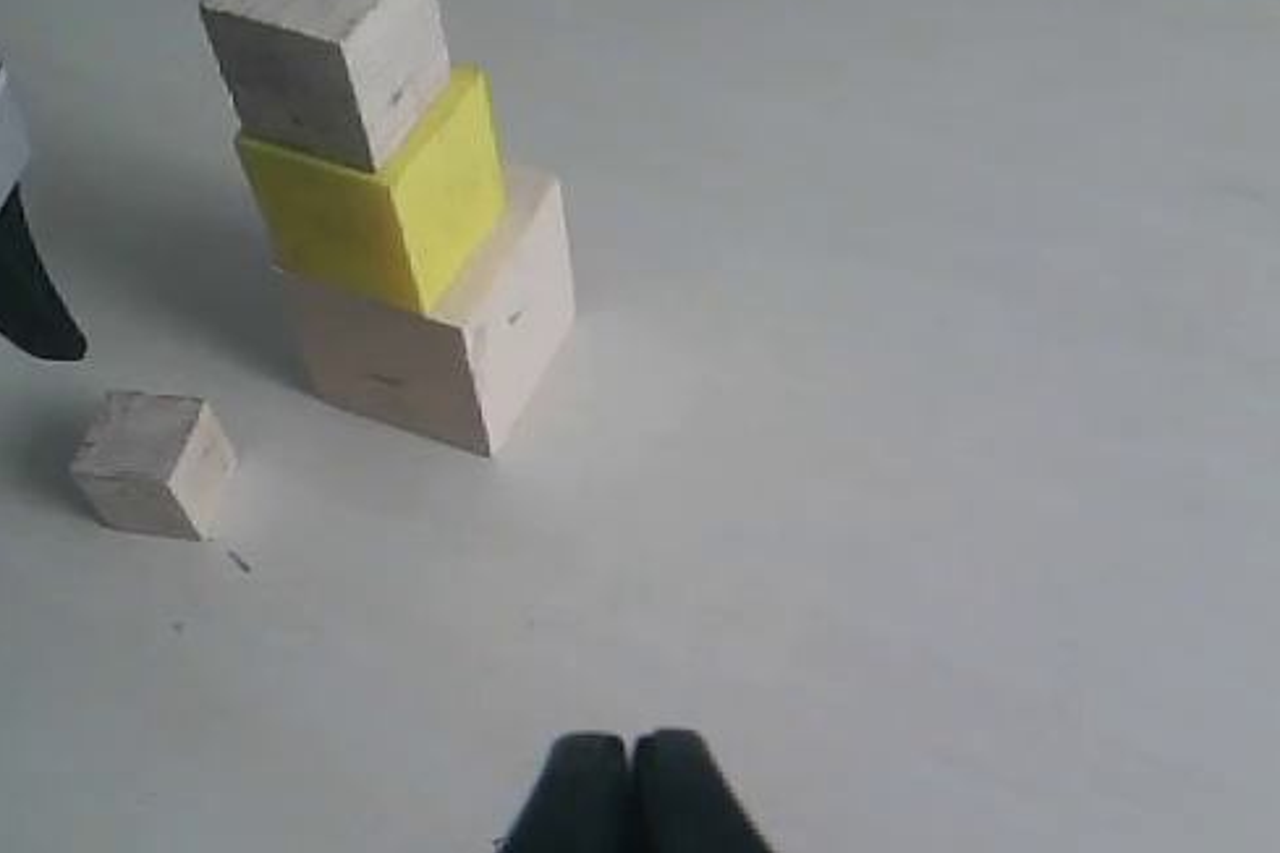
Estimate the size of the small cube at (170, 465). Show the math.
Physical span: about 5.7 cm
Edges: (78, 454), (231, 473)
Apparent span = sqrt((231 - 78)^2 + (473 - 454)^2) = 154 px
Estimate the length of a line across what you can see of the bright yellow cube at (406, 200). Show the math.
Physical span: about 8.3 cm
Edges: (273, 241), (501, 172)
Apparent span = sqrt((501 - 273)^2 + (241 - 172)^2) = 238 px
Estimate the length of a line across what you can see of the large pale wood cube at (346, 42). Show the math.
Physical span: about 7.6 cm
Edges: (202, 0), (449, 73)
Apparent span = sqrt((449 - 202)^2 + (73 - 0)^2) = 258 px
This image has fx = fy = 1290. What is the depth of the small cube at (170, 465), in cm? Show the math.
Depth = focal length * physical span / apparent span = 1290 * 5.7 / 154 = 47.7 cm
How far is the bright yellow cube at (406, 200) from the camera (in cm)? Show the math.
Depth = focal length * physical span / apparent span = 1290 * 8.3 / 238 = 45.0 cm
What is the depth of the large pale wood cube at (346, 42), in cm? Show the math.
Depth = focal length * physical span / apparent span = 1290 * 7.6 / 258 = 38.0 cm
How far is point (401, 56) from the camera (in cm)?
38.9
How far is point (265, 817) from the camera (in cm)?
43.7
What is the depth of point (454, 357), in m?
0.463
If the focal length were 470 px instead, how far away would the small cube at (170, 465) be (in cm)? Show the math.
Depth = focal length * physical span / apparent span = 470 * 5.7 / 154 = 17.4 cm
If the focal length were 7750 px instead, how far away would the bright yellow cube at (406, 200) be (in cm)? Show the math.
Depth = focal length * physical span / apparent span = 7750 * 8.3 / 238 = 270.3 cm
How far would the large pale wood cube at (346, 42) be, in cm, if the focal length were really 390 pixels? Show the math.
Depth = focal length * physical span / apparent span = 390 * 7.6 / 258 = 11.5 cm
